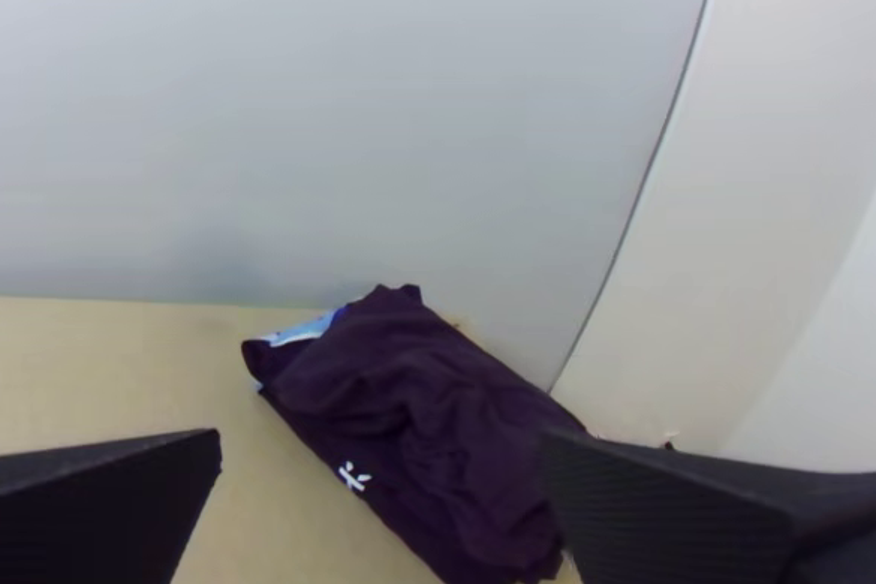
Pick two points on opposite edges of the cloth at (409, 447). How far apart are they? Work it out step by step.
Actual size ≈ 15.7 cm
Opposite edges: (361, 497), (494, 359)
Size in the image = √((494 − 361)² + (497 − 359)²) = 192 px
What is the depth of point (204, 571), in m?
0.311
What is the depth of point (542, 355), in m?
0.879
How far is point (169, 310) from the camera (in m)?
0.536
